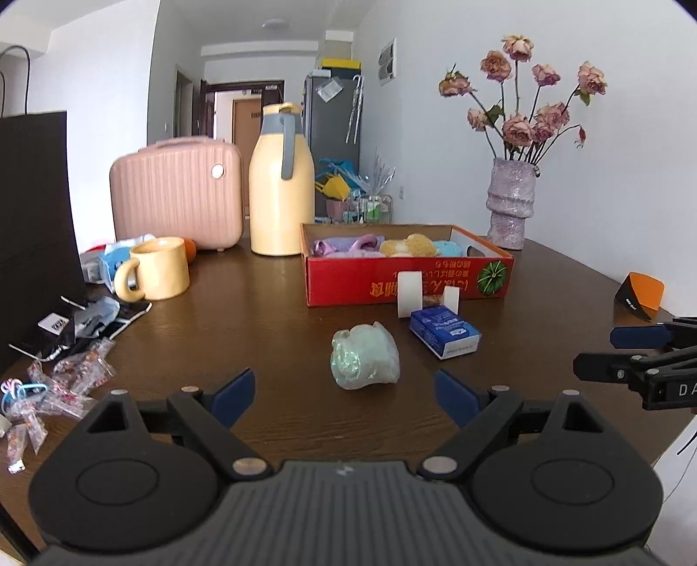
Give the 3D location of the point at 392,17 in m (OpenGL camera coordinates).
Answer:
(0.358, 2.137, -1.855)

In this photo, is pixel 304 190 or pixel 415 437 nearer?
pixel 415 437

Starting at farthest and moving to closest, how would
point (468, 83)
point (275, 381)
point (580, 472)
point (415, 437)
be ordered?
point (468, 83) > point (275, 381) > point (415, 437) > point (580, 472)

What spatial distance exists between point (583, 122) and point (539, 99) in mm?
217

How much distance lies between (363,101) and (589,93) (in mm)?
2710

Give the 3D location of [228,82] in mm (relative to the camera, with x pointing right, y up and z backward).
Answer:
(-1739, 3050, -3839)

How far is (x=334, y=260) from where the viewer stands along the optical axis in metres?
0.426

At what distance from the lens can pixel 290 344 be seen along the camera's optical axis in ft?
1.208

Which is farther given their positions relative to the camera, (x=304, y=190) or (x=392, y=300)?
(x=304, y=190)

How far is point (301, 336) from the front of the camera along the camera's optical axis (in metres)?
0.382

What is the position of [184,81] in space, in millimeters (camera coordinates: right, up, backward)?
(-1979, 2561, -3004)

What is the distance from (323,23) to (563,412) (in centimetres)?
438.9

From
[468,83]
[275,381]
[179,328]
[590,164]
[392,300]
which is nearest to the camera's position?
[275,381]

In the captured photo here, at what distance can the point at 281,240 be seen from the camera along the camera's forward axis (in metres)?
0.645

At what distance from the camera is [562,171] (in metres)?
0.782

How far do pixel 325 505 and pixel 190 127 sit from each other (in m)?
4.540

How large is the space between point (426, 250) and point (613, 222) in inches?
22.74

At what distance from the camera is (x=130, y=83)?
192.8cm

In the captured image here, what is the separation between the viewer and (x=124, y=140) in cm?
213.5

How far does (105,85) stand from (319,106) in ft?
6.983

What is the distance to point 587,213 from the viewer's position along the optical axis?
2.331ft

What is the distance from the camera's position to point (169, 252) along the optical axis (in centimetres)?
44.4

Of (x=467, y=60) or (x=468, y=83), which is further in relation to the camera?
(x=467, y=60)
